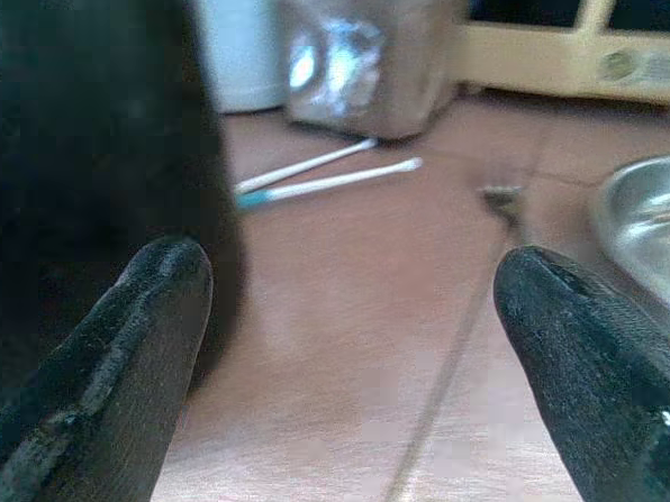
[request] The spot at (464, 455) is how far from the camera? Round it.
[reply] 15 centimeters.
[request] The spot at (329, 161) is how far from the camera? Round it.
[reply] 31 centimeters.
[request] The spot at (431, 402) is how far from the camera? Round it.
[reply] 17 centimeters.
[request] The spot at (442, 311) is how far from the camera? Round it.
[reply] 20 centimeters.
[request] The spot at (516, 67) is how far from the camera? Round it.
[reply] 35 centimeters.
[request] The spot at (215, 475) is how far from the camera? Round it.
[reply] 15 centimeters.
